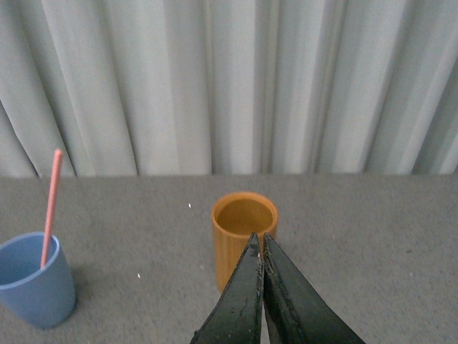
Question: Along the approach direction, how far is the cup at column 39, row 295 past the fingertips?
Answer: 4.9 in.

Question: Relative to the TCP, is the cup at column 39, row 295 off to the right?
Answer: No.

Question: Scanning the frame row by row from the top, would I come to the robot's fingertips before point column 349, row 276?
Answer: Yes.

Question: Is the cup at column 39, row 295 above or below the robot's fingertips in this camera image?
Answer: Below.

